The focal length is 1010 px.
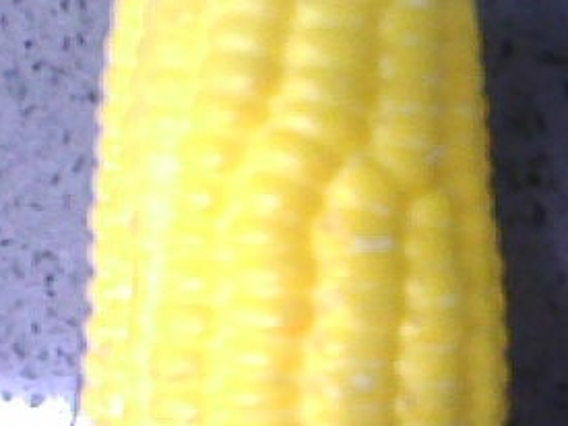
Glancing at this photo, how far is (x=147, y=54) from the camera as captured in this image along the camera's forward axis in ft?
0.35

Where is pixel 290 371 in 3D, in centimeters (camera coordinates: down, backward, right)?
(1.5, -9.3, 0.1)

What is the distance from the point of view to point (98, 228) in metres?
0.11

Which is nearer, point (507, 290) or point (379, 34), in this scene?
point (379, 34)

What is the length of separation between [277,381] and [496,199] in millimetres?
57

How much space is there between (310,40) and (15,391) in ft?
0.26

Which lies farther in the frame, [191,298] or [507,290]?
[507,290]

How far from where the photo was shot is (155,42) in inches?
4.13

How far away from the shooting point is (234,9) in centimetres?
10.1

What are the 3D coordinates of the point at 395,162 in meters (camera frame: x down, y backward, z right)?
(-0.005, -0.099, 0.011)

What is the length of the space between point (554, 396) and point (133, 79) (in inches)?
2.78

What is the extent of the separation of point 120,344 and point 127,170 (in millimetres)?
17

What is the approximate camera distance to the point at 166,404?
9.5 cm

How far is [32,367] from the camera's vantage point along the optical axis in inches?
5.87

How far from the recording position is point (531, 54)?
140 mm

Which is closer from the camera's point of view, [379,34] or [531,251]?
[379,34]

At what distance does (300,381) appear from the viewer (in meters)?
0.09

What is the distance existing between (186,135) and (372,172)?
0.02 metres

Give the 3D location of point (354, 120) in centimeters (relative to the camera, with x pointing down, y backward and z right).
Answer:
(-0.9, -9.9, 0.7)

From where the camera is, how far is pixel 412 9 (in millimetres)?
105

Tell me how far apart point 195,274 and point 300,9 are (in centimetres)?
2.8
